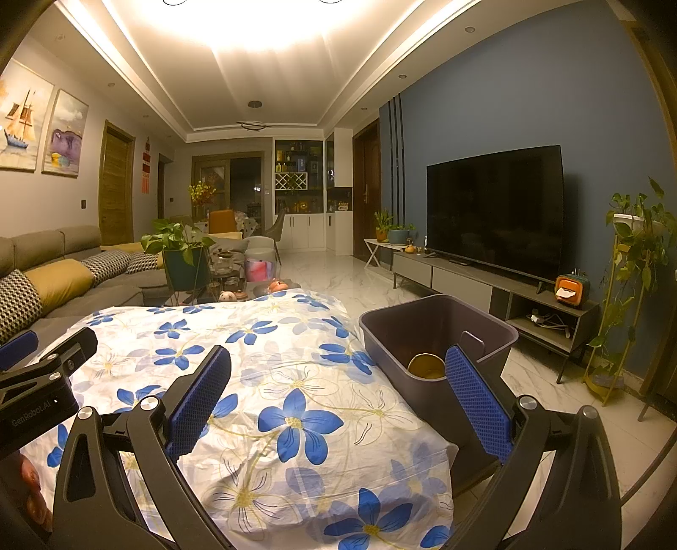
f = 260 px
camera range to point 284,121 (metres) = 4.24
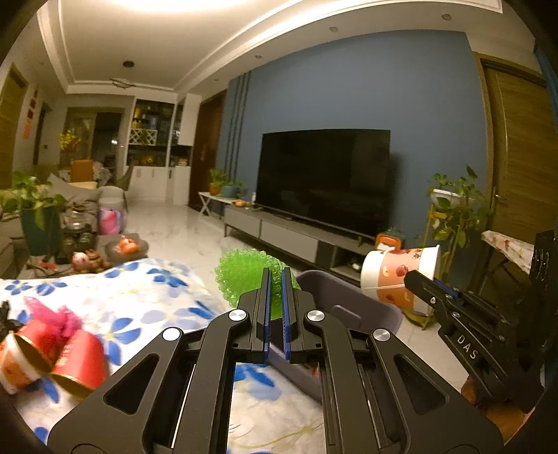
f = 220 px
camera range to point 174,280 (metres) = 0.42
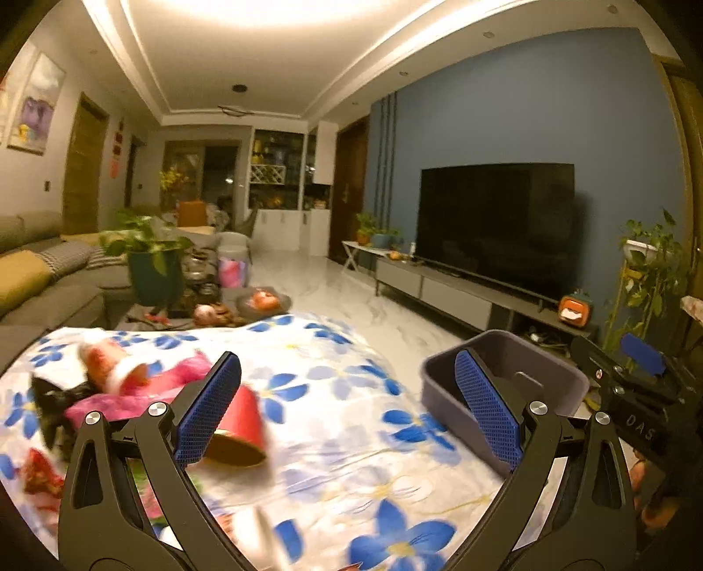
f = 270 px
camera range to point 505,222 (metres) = 1.55
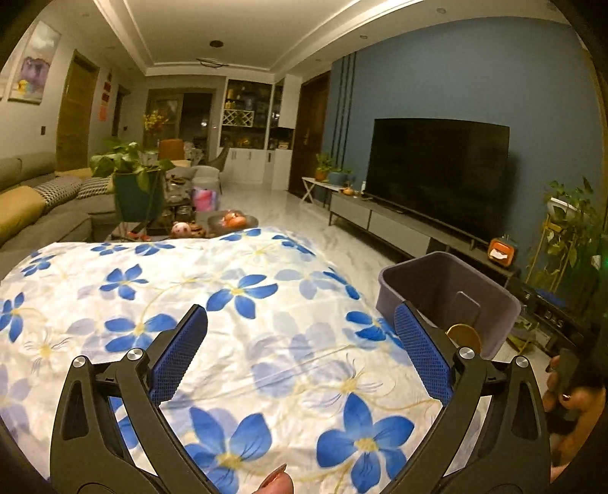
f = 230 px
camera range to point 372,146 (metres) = 2.16
